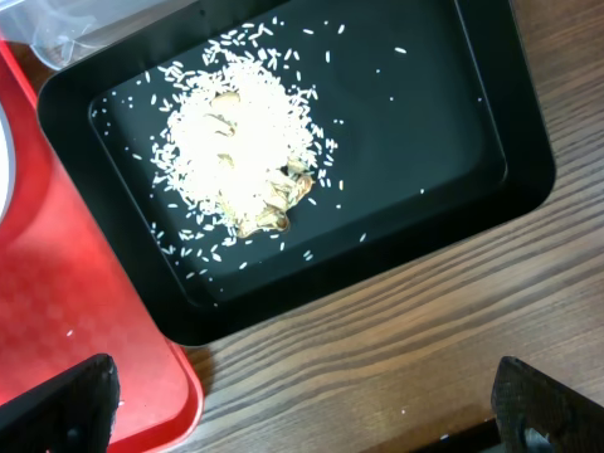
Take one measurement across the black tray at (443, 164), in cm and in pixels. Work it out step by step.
Real size ≈ 27.0 cm
Edge pixels: (95, 216), (520, 43)
Size in pixels = √((520 − 95)² + (216 − 43)²) = 459 px
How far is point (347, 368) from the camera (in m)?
0.318
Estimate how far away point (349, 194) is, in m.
0.282
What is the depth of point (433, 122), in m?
0.271
